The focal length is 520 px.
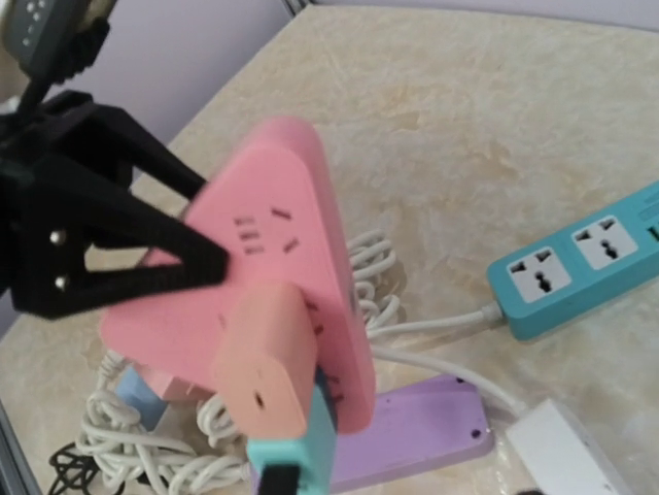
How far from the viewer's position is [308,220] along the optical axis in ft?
0.610

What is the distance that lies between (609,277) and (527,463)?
132mm

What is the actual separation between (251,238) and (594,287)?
233mm

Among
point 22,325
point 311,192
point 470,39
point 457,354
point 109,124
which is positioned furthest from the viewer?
point 22,325

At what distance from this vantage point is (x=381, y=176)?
49.0cm

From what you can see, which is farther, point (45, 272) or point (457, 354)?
point (457, 354)

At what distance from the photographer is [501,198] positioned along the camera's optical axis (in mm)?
415

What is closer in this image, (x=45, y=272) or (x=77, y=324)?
(x=45, y=272)

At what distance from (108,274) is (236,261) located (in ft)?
0.171

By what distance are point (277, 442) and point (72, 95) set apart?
17.9cm

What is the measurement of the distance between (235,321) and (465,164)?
1.071 ft

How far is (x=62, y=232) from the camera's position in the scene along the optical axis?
178 mm

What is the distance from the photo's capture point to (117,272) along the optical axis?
19.9 cm

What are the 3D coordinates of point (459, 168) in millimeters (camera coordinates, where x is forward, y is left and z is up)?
(453, -120, 70)

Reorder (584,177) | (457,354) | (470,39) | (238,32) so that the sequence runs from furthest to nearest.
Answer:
(238,32) → (470,39) → (584,177) → (457,354)

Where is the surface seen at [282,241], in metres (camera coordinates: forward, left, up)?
(0.192, 0.015, 0.002)

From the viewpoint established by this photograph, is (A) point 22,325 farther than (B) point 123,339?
Yes

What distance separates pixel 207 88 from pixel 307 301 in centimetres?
64.1

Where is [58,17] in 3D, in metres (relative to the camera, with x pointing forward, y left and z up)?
(0.149, 0.085, 0.074)

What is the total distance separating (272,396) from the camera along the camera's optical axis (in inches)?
6.87

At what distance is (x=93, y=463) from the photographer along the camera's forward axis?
0.403 m

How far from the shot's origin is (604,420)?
11.31 inches

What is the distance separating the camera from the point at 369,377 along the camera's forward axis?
0.771ft
